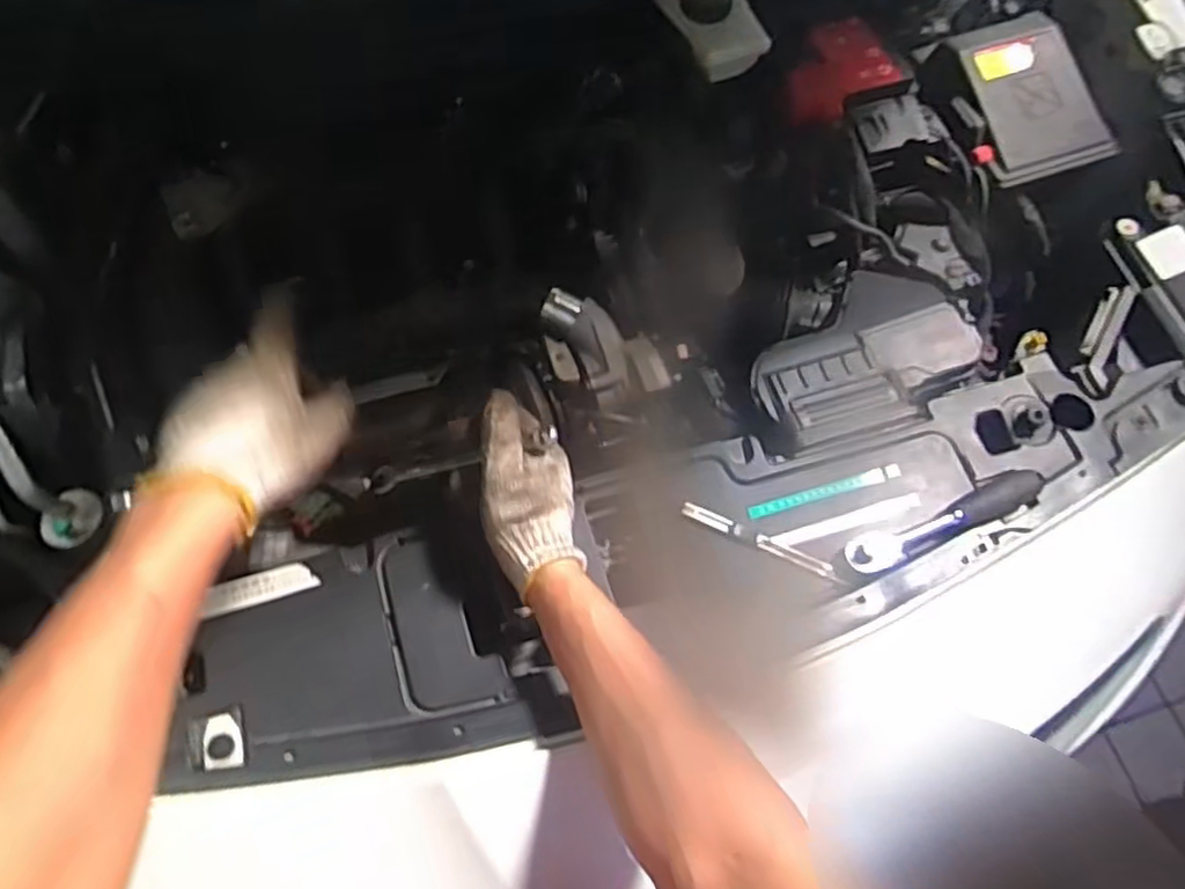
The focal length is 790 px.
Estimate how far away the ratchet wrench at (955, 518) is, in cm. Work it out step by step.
Edge pixels: (845, 568), (1043, 475)
True size across the line of sight ≈ 17.9 cm
Size in the image = √((1043 − 845)² + (568 − 475)²) = 219 px
Distance from the camera = focal length × true size / size in the image = 790 × 17.9 / 219 = 64.6 cm
